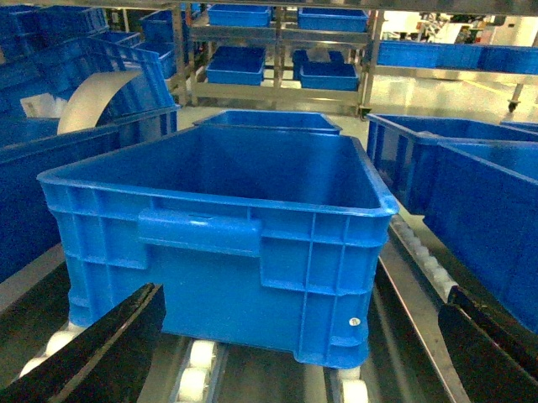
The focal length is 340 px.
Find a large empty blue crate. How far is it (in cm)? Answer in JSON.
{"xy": [218, 277], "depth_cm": 31.6}
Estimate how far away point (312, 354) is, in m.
0.333
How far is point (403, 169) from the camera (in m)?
0.779
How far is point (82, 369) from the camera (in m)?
0.067
